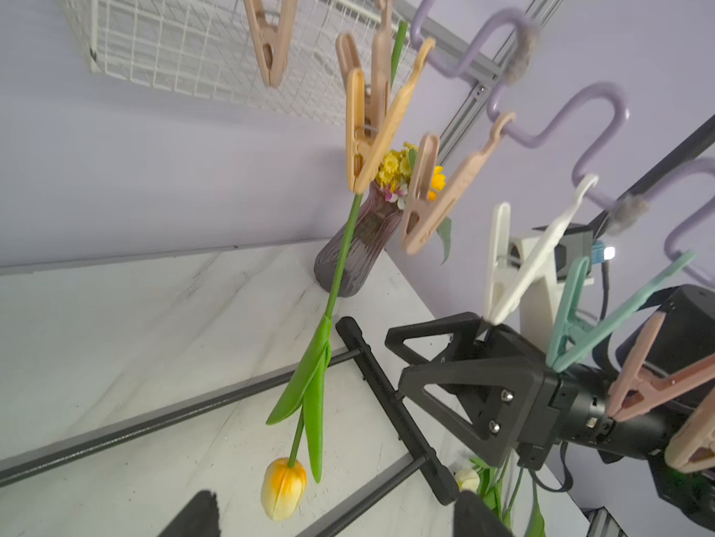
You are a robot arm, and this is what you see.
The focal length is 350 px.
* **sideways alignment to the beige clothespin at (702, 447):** 235 millimeters right.
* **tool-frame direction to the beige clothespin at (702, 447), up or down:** Down.
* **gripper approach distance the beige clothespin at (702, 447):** 104 millimeters.
